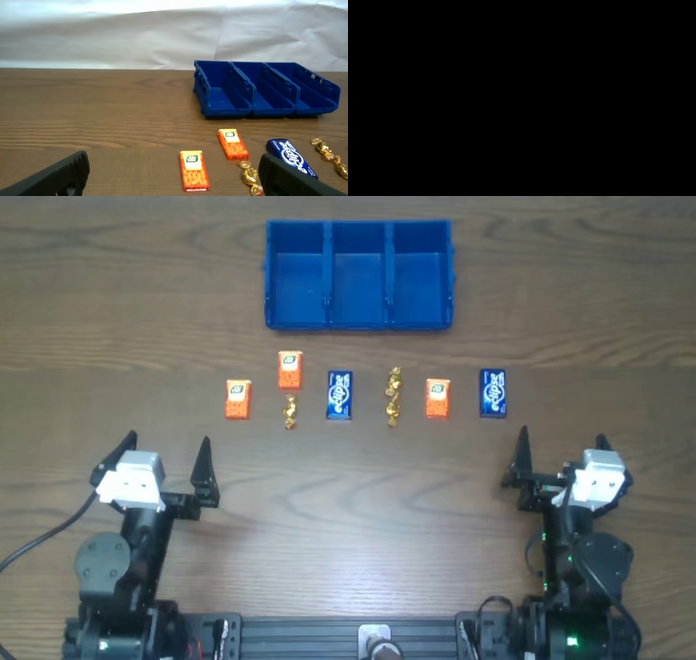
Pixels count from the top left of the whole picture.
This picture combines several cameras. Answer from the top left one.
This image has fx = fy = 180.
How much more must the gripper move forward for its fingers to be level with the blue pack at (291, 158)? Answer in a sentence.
In the gripper's forward direction, the gap from the tips to the blue pack at (291, 158) measures 14.8 cm.

